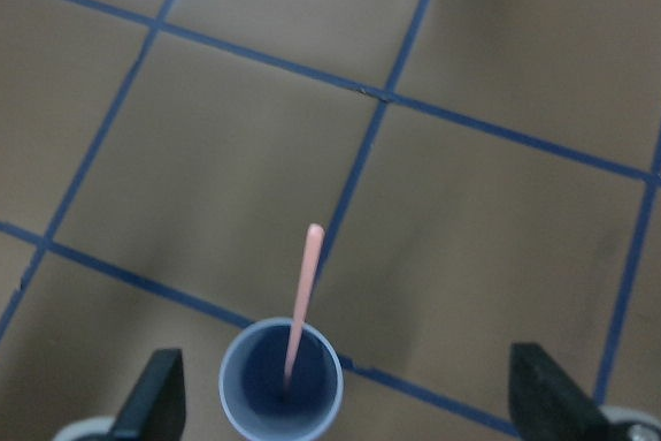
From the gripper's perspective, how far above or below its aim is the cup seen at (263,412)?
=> 15.0 cm down
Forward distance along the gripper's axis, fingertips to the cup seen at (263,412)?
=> 21.8 cm
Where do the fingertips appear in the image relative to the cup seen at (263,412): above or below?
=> above
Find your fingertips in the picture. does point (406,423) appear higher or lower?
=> lower
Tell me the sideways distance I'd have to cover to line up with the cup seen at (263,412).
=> 4.2 cm to the left
